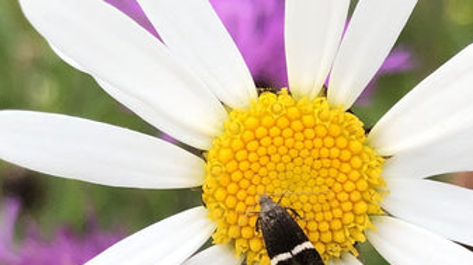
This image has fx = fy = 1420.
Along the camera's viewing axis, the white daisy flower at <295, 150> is 4.2 inches out.
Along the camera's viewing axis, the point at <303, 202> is 4.2 inches out.
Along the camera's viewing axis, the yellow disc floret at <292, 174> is 4.2 inches out.
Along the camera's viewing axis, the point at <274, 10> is 6.3 inches out.
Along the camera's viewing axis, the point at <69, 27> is 3.9 inches out.
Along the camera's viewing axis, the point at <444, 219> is 4.1 inches out.
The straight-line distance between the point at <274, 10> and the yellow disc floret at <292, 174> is 2.2 inches.
